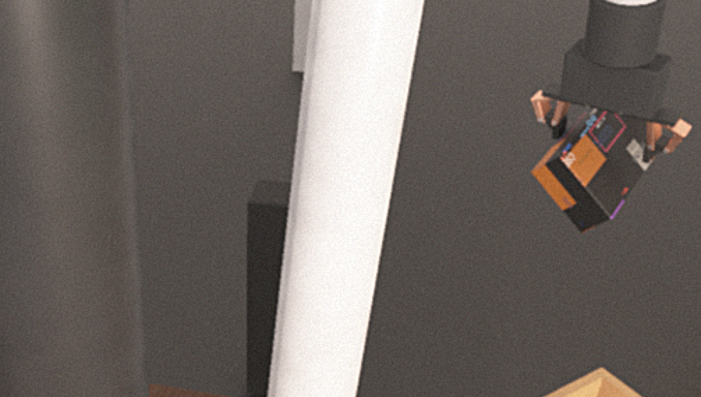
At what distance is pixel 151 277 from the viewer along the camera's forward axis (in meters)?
2.169

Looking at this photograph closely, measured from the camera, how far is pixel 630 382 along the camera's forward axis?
6.474ft

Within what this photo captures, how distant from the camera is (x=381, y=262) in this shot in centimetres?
229.7

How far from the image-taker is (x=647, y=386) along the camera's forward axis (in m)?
1.966

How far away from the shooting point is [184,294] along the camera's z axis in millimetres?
2121

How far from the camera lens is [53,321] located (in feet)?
1.066

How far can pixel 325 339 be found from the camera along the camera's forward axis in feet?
1.583

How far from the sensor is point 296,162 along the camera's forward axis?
1.502ft
